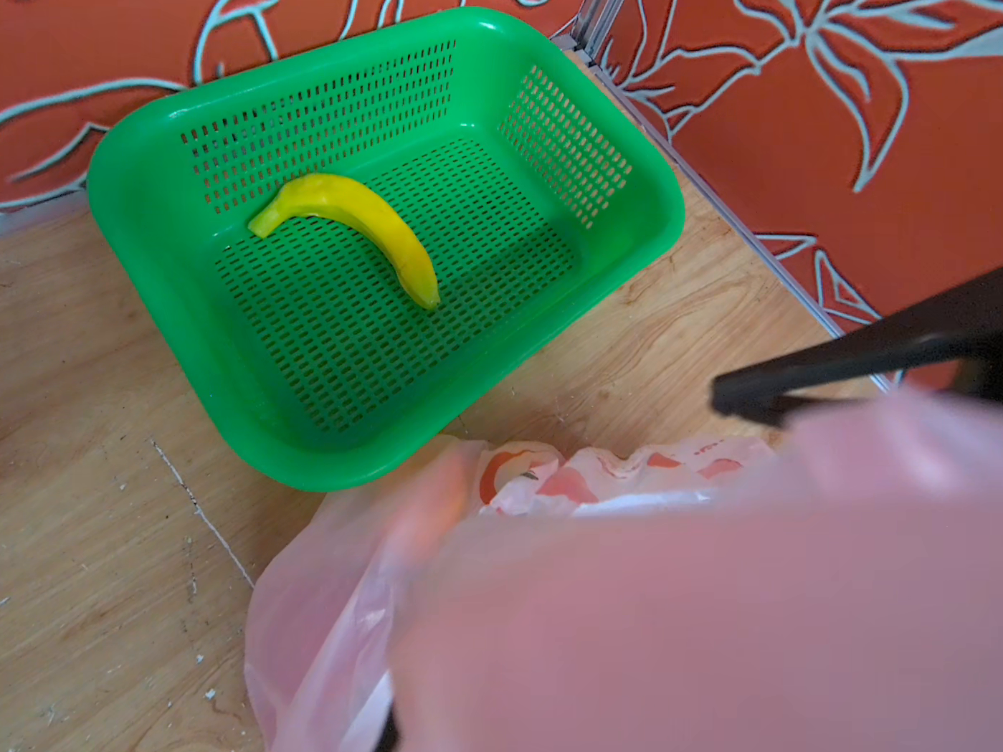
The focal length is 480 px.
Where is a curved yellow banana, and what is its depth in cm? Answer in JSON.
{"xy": [335, 197], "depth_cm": 38.6}
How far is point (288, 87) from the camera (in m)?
0.346
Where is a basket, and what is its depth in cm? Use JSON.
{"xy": [446, 107], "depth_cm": 46.9}
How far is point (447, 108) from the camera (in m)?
0.470
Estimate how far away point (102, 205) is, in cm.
27.3
